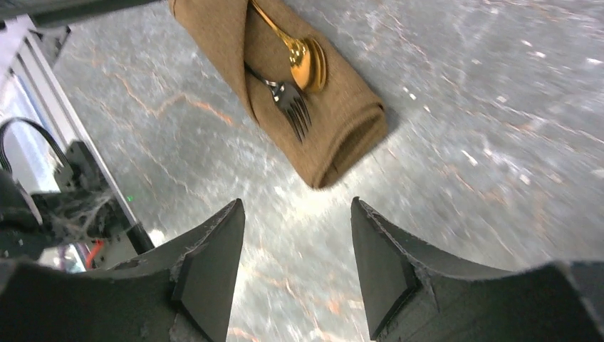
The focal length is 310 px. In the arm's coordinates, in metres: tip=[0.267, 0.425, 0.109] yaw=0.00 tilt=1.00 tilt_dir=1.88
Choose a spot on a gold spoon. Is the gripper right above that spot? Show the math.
Gold spoon: pixel (303, 63)
Going straight down, the gripper lands at: (354, 198)
Error right in the picture ≈ -0.032 m
Error up in the picture ≈ 0.104 m
Picture right, in the arm's axes = (cos(yaw), sin(yaw)) = (cos(0.00), sin(0.00)) = (1.000, 0.000)
Picture up, in the arm's axes = (-sin(yaw), cos(yaw)) = (0.000, 1.000)
Move = error right × picture right + error up × picture up = -0.032 × (1.000, 0.000) + 0.104 × (0.000, 1.000) = (-0.032, 0.104) m
Goal = tip + move = (0.267, 0.425) + (-0.032, 0.104) = (0.235, 0.529) m
Length of the move = √((-0.032)² + 0.104²) = 0.109 m
Lined up (within 0.02 m)? 0.109 ≥ 0.02, so no
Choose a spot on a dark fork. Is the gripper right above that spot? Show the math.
Dark fork: pixel (288, 99)
Going straight down, the gripper lands at: (354, 198)
Error right in the picture ≈ -0.046 m
Error up in the picture ≈ 0.078 m
Picture right, in the arm's axes = (cos(yaw), sin(yaw)) = (cos(0.00), sin(0.00)) = (1.000, 0.000)
Picture up, in the arm's axes = (-sin(yaw), cos(yaw)) = (0.000, 1.000)
Move = error right × picture right + error up × picture up = -0.046 × (1.000, 0.000) + 0.078 × (0.000, 1.000) = (-0.046, 0.078) m
Goal = tip + move = (0.267, 0.425) + (-0.046, 0.078) = (0.221, 0.503) m
Length of the move = √((-0.046)² + 0.078²) = 0.091 m
Lined up (within 0.02 m)? 0.091 ≥ 0.02, so no
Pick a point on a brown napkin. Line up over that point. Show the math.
Brown napkin: pixel (229, 31)
Going straight down, the gripper lands at: (354, 198)
Error right in the picture ≈ -0.098 m
Error up in the picture ≈ 0.140 m
Picture right, in the arm's axes = (cos(yaw), sin(yaw)) = (cos(0.00), sin(0.00)) = (1.000, 0.000)
Picture up, in the arm's axes = (-sin(yaw), cos(yaw)) = (0.000, 1.000)
Move = error right × picture right + error up × picture up = -0.098 × (1.000, 0.000) + 0.140 × (0.000, 1.000) = (-0.098, 0.140) m
Goal = tip + move = (0.267, 0.425) + (-0.098, 0.140) = (0.169, 0.565) m
Length of the move = √((-0.098)² + 0.140²) = 0.171 m
Lined up before the move (within 0.02 m)? 0.171 ≥ 0.02, so no
